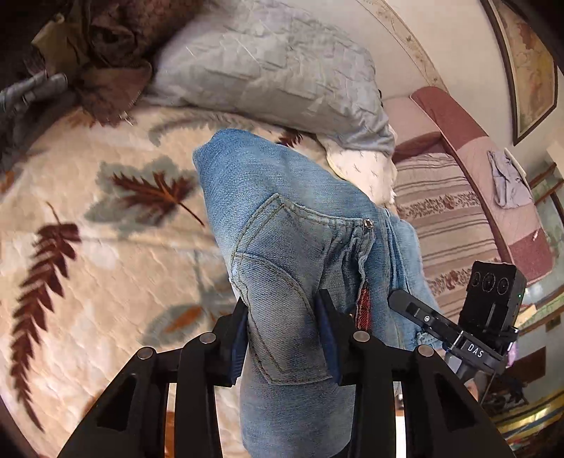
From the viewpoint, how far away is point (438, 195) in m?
0.62

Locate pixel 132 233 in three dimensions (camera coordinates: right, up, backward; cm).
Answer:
(-16.6, 0.8, -20.0)

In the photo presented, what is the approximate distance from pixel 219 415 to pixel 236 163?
0.805 ft

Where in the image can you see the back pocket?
(282, 260)

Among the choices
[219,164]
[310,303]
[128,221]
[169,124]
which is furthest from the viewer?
[169,124]

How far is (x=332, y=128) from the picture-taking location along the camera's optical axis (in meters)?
0.51

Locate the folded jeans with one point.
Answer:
(300, 246)

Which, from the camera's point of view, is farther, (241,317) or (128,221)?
(128,221)

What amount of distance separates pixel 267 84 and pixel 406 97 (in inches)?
35.69

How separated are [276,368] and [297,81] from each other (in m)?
0.48

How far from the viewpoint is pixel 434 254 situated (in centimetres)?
57.6

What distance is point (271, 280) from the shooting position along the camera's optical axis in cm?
13.1

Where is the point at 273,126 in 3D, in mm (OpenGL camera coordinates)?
(-24, 273, -474)

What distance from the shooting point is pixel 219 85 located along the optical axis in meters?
0.31

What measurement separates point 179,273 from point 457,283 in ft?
2.37

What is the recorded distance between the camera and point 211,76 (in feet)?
0.96

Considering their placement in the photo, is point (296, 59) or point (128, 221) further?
point (296, 59)

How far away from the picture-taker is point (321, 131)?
1.746 feet

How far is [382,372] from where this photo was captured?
61mm
